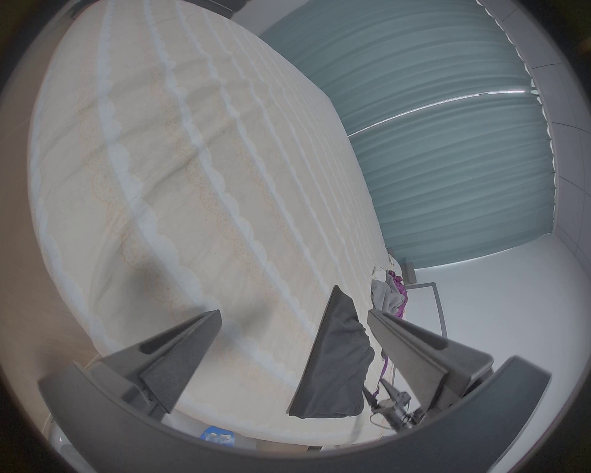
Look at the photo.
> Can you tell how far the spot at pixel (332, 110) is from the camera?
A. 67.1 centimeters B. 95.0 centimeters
B
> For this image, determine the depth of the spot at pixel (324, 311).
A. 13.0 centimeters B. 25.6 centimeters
B
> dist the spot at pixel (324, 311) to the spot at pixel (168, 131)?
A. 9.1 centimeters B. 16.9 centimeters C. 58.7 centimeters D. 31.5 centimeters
D
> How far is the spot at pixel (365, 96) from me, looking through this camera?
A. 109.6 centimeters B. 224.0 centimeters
A
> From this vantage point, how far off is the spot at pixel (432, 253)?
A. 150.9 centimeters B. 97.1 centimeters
A
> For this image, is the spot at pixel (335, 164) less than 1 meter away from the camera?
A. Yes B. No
A
